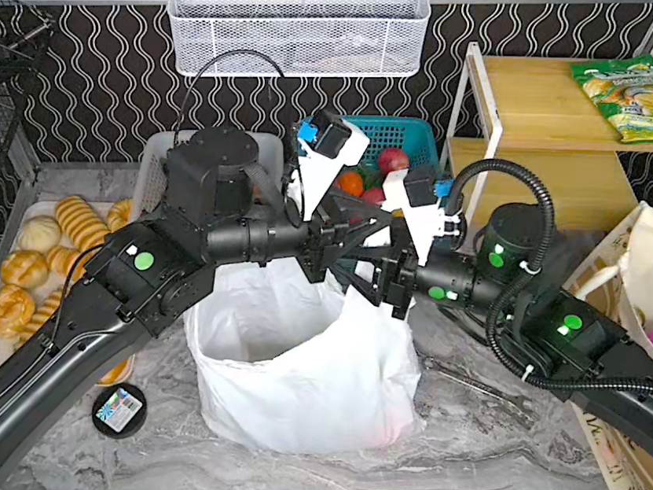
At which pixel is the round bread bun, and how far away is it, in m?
(12, 309), 0.964 m
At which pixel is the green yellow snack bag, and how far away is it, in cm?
(642, 105), 80.0 cm
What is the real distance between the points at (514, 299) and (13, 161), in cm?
104.9
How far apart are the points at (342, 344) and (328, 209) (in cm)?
21.3
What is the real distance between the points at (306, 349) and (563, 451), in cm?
47.2
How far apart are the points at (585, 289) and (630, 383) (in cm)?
29.2
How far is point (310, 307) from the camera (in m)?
0.86
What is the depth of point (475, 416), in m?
0.90
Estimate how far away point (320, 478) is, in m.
0.84
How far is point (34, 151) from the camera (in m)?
1.24
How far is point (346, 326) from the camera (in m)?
0.67
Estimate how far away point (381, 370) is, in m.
0.74
